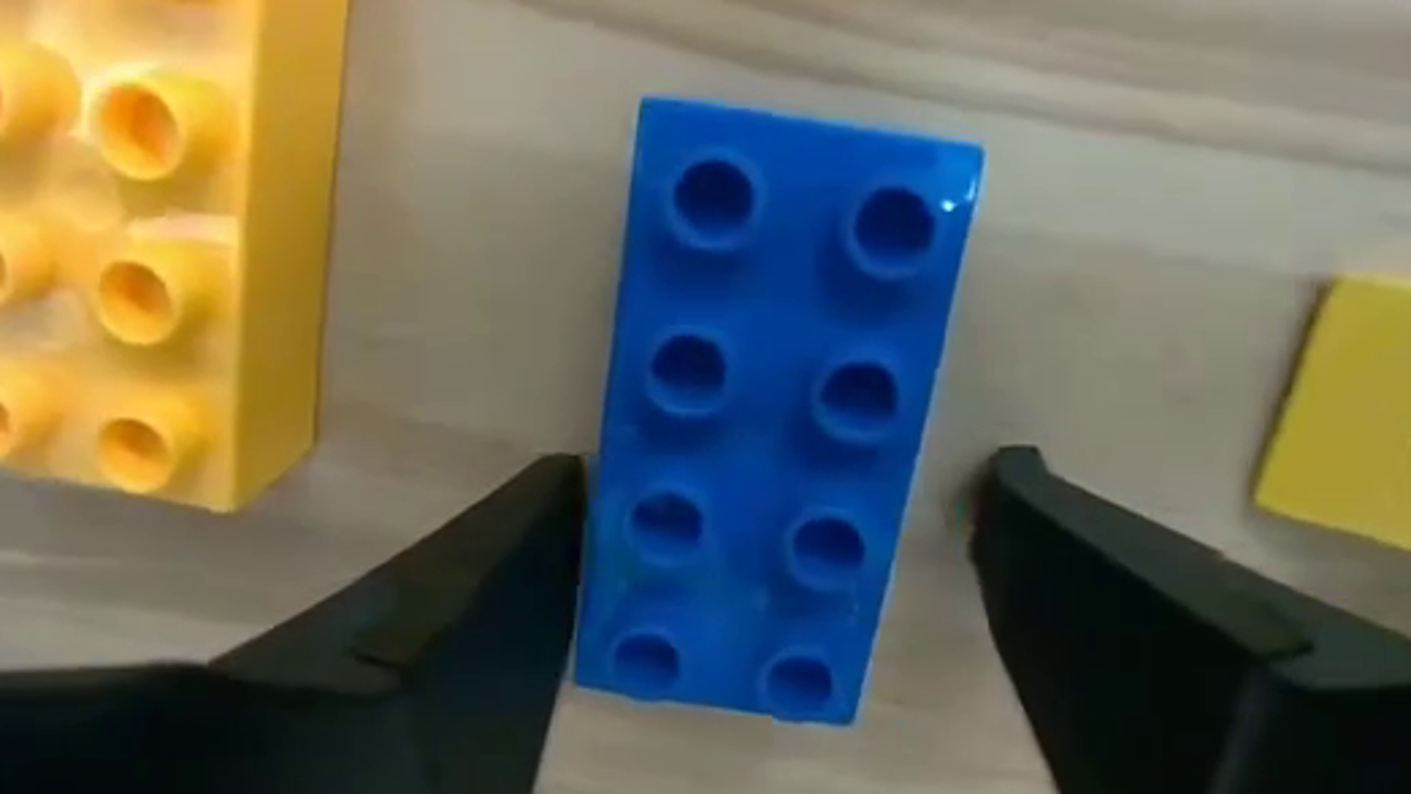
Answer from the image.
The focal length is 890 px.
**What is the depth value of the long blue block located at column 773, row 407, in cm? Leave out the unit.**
8.7

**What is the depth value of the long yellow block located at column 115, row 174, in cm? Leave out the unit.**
8.3

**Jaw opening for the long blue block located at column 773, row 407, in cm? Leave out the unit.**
3.1

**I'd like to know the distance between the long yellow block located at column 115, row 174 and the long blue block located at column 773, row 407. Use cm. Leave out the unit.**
6.7

